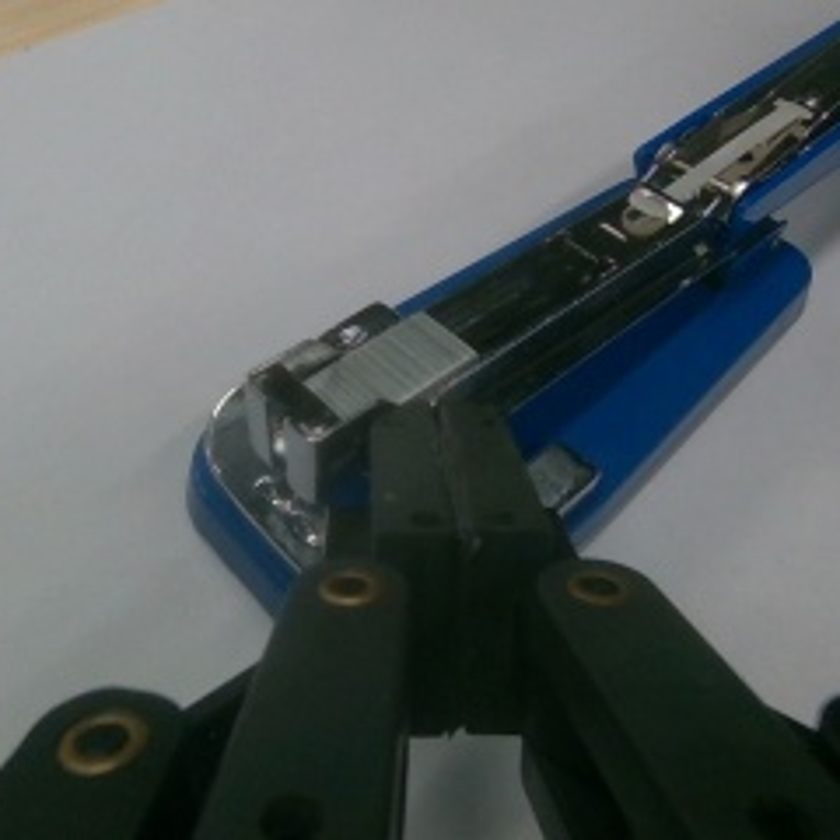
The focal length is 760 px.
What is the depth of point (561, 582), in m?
0.071
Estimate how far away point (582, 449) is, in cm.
12.8
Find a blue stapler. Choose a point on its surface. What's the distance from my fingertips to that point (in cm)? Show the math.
Where the fingertips would meet: pixel (422, 471), depth ≈ 11.4 cm
Blue stapler: pixel (596, 330), depth ≈ 12.8 cm
Forward = object depth − fingertip depth = 12.8 − 11.4 = 1.4 cm
Right of the fingertips ≈ 3.1 cm
Down from the fingertips ≈ -2.3 cm
Distance = √(forward² + right² + down²) = √(1.4² + 3.1² + (-2.3)²) = 4.1 cm
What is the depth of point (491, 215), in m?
0.186
